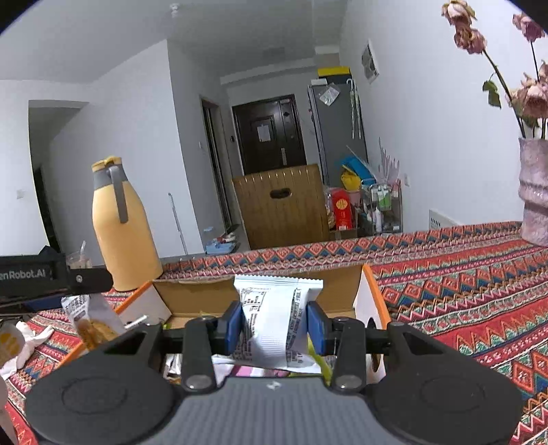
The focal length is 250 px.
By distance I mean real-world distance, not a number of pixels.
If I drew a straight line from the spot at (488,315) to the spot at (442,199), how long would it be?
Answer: 43.0 inches
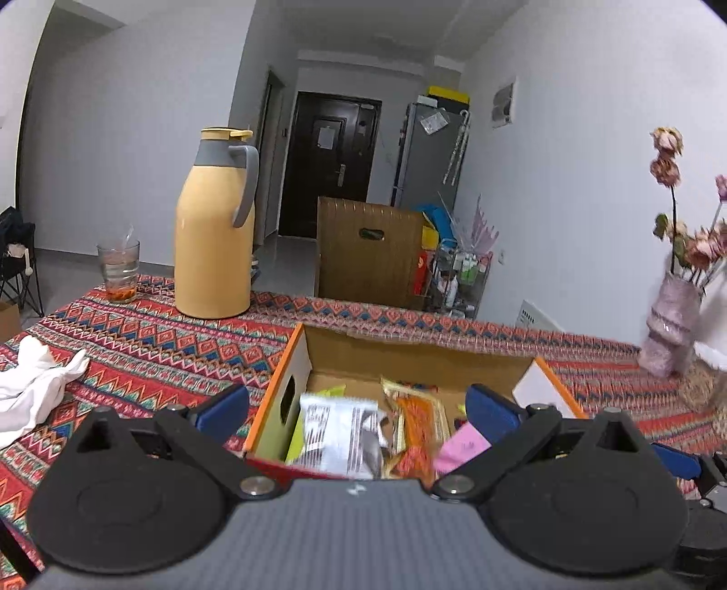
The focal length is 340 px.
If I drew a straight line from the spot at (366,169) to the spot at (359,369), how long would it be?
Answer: 175.4 inches
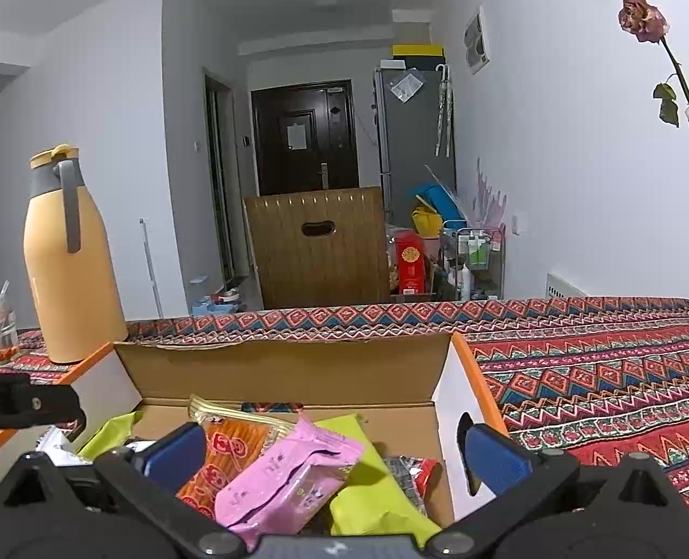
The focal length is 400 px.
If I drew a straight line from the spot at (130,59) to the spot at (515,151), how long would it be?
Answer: 99.8 inches
